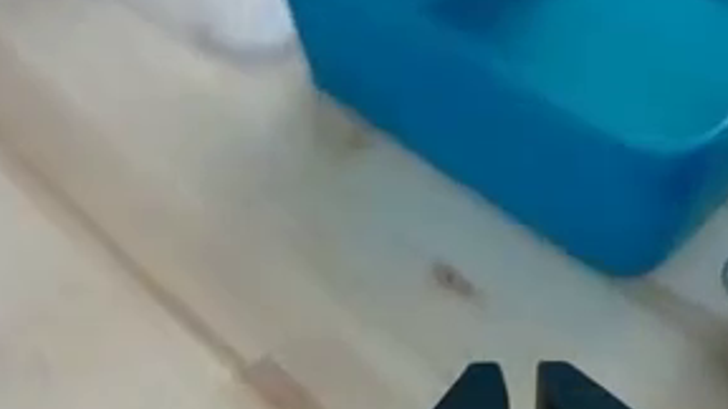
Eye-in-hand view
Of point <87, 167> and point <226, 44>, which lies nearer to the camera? point <87, 167>
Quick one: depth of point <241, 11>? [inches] 15.4 inches
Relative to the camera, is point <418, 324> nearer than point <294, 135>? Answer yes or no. yes
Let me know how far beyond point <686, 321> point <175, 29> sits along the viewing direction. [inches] 5.2 inches
